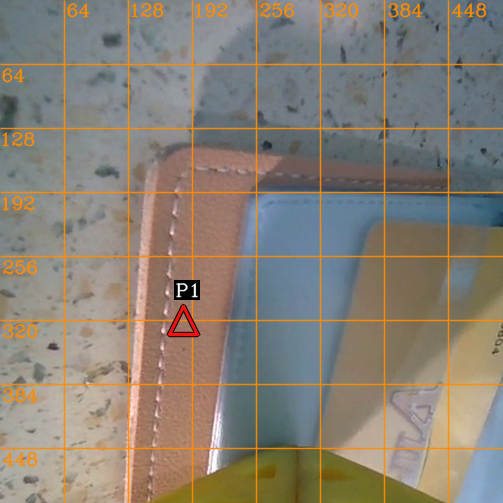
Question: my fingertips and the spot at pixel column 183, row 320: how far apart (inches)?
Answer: ~1.6 inches

